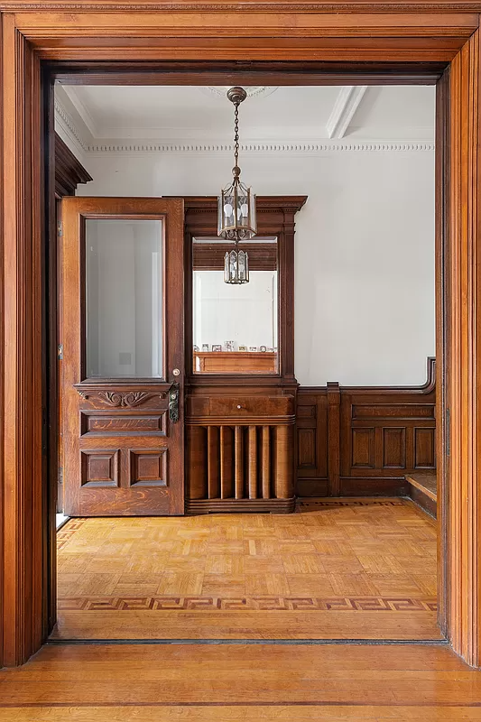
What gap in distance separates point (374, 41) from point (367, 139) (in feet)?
7.59

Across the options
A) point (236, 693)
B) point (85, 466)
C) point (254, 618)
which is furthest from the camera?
point (85, 466)

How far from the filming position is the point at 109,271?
3.66 metres

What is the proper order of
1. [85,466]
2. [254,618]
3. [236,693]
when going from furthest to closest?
[85,466], [254,618], [236,693]

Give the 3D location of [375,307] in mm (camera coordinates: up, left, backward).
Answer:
(413, -1040, -4008)

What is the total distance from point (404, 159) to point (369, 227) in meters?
0.59

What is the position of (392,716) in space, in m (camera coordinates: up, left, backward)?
(-1.01, -0.43, -1.49)

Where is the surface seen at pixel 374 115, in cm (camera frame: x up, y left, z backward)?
(174, -95, -369)

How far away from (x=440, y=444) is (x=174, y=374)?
6.52 feet

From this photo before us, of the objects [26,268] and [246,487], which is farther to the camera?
[246,487]

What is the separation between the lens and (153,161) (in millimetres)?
3979

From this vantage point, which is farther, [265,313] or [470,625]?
[265,313]

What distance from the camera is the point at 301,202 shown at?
3.87 metres

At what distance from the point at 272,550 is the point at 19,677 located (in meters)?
1.48

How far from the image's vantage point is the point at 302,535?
311 cm

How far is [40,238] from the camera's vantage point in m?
1.88

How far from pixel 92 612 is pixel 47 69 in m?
2.11

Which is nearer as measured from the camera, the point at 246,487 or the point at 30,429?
the point at 30,429

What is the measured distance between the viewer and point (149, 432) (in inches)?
139

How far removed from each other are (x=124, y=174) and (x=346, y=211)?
1716 mm

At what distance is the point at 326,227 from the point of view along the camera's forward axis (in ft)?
13.1

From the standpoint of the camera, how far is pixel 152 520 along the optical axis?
3.45 meters

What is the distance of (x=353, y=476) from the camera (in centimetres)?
397
